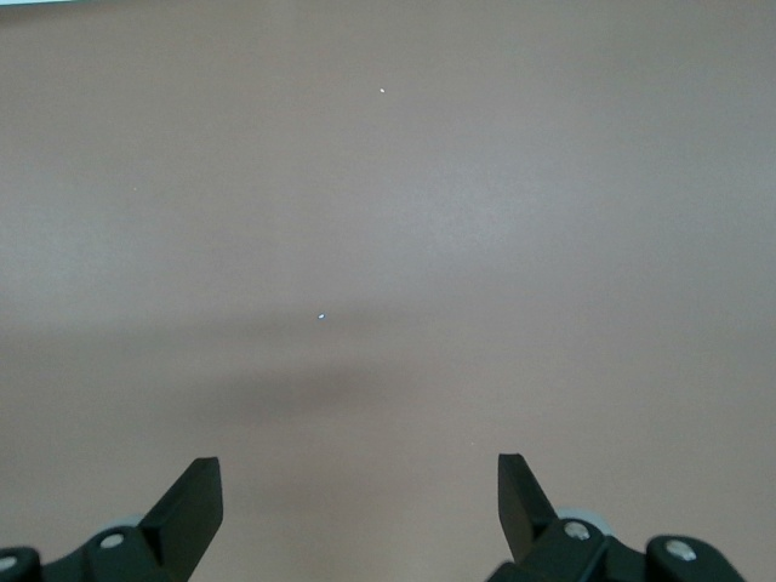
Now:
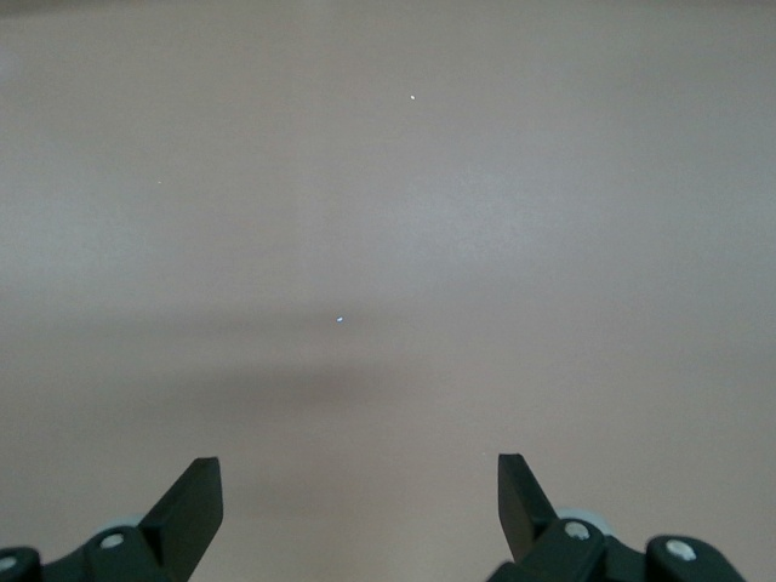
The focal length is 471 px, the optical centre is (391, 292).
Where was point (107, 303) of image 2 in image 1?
[90, 311]
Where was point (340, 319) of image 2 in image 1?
[321, 316]
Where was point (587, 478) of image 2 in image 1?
[577, 463]
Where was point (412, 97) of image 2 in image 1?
[382, 90]
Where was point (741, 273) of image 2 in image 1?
[722, 250]
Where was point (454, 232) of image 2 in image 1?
[430, 223]
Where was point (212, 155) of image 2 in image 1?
[186, 159]
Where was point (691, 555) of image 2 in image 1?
on the gripper
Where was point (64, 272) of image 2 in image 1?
[46, 282]
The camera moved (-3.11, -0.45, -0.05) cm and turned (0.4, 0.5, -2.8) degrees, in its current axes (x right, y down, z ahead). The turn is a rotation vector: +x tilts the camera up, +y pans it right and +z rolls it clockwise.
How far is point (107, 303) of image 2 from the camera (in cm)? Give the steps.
In image 1: (90, 311)
Lens distortion: small
Without the rotation = (90, 311) rotated by (-0.4, -0.5, 2.8) degrees = (83, 299)
Disparity in x = 83 - 107 = -24 px
Pixels from centre = 83 - 391 = -308 px
Depth = (focal length × move right - pixels from centre × move ahead) / disparity = (471 × (-3.11) - (-308) × (-0.05)) / (-24) = (-1464.81 - 15.4) / (-24) = -1480.21 / (-24) = 61.7 cm
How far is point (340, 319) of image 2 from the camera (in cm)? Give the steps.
In image 1: (321, 316)
Lens distortion: small
Without the rotation = (321, 316) rotated by (-0.4, -0.5, 2.8) degrees = (316, 316)
Disparity in x = 316 - 340 = -24 px
Pixels from centre = 316 - 391 = -75 px
Depth = (focal length × move right - pixels from centre × move ahead) / disparity = (471 × (-3.11) - (-75) × (-0.05)) / (-24) = (-1464.81 - 3.75) / (-24) = -1468.56 / (-24) = 61.2 cm
